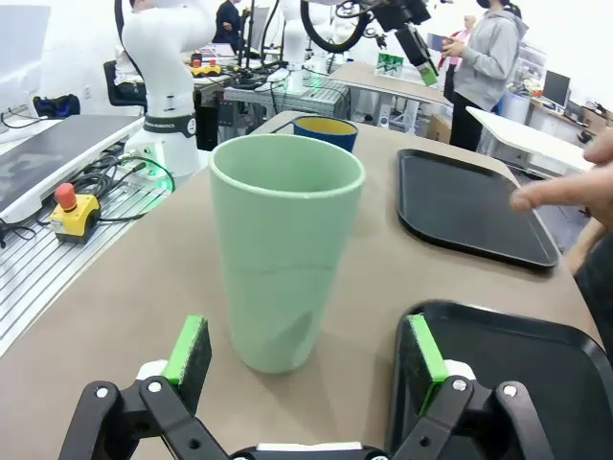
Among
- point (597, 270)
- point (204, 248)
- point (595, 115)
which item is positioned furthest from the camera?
point (595, 115)

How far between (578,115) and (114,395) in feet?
16.39

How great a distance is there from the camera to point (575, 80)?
335.3cm

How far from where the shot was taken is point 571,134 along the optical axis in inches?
126.94

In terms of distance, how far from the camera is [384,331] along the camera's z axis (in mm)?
303

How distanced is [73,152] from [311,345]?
0.82 metres

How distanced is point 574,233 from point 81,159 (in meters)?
3.52

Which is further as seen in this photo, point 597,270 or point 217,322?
point 597,270

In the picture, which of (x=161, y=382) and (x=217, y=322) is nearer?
(x=161, y=382)

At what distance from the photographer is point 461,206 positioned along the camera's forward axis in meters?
0.53

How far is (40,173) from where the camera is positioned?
62.6 centimetres

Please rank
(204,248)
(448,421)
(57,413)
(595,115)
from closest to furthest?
1. (448,421)
2. (57,413)
3. (204,248)
4. (595,115)

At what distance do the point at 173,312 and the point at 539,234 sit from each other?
544mm

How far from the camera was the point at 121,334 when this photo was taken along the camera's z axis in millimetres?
259

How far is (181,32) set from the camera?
1.940ft

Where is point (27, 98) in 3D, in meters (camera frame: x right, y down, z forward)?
(-0.969, -0.487, 0.840)

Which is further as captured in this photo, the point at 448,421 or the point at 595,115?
the point at 595,115

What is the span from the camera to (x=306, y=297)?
205mm

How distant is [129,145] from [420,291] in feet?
2.37

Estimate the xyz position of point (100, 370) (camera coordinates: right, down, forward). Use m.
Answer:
(-0.164, 0.104, 0.227)

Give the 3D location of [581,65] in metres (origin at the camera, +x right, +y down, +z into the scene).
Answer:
(3.730, -2.356, 3.190)

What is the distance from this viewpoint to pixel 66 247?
1.750 ft

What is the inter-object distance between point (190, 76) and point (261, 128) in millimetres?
206
